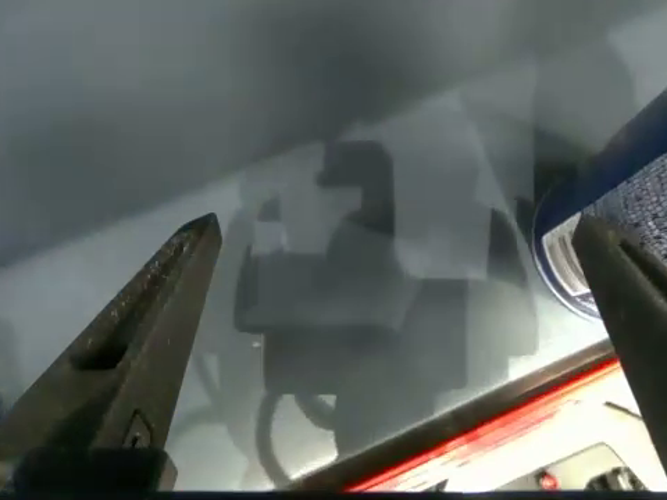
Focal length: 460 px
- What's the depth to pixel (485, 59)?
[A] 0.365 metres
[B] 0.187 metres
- B
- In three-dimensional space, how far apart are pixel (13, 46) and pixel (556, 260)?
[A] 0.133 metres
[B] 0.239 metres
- B
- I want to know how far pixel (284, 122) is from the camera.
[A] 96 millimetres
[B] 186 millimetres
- B
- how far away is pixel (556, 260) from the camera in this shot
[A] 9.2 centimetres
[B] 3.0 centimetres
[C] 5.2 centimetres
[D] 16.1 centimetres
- D
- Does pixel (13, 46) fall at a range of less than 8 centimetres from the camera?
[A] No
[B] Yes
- A
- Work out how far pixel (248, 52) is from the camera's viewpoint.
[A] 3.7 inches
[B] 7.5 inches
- B
